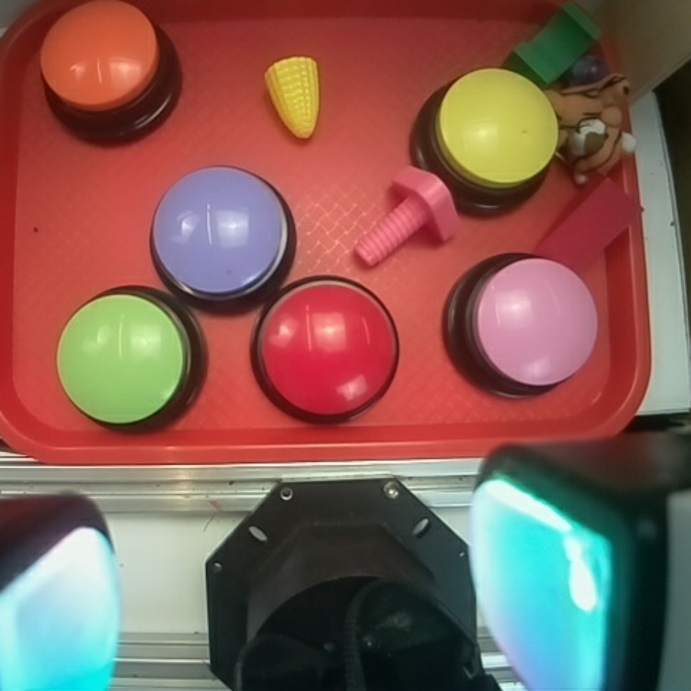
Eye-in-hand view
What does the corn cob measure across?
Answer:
Just about 2.8 cm.
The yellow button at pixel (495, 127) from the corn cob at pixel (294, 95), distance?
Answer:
It's about 11.8 cm.
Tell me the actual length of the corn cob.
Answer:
4.1 cm or so.
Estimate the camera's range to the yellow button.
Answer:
About 26.3 cm.
